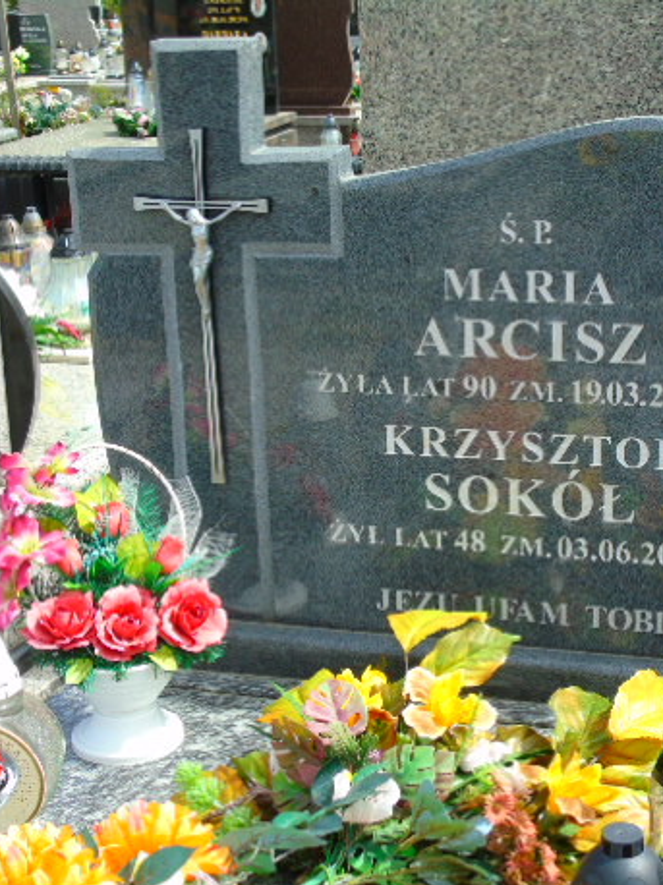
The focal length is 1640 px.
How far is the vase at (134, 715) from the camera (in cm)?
206.7
